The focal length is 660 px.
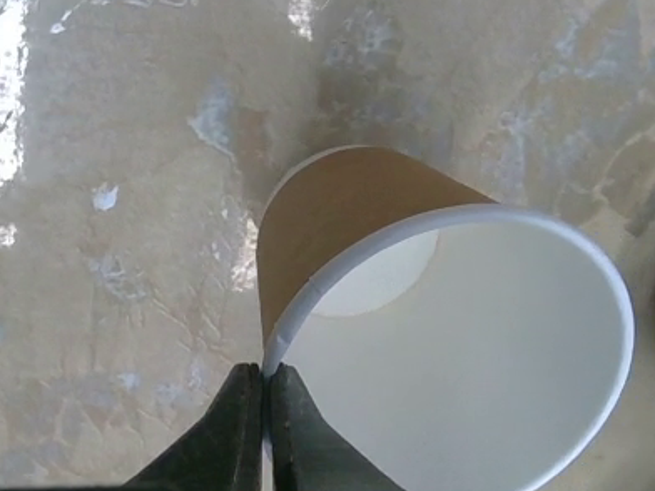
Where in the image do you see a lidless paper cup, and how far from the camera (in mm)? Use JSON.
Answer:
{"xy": [445, 356], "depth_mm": 197}

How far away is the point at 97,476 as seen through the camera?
10.78 inches

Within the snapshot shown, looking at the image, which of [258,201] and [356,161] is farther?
[258,201]

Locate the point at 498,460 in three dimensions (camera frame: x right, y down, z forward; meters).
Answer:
(0.045, 0.056, 0.172)

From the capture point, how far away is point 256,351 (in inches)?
10.30

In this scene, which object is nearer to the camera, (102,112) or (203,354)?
(102,112)

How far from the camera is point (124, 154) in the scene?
0.222m

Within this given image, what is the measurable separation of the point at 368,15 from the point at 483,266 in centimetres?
9.0

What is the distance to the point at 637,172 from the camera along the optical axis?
10.16 inches

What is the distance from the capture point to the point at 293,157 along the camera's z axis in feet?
0.763

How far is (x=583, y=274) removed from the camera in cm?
15.1

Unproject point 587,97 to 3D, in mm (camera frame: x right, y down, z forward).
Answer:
(91, -51, 243)

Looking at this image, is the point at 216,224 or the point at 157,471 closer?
the point at 157,471

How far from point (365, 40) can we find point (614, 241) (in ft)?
0.423

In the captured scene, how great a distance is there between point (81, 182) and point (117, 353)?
0.230 feet

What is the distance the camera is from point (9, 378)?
0.248 metres

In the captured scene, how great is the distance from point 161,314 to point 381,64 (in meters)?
0.121

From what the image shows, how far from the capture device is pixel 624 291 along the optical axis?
5.74 inches
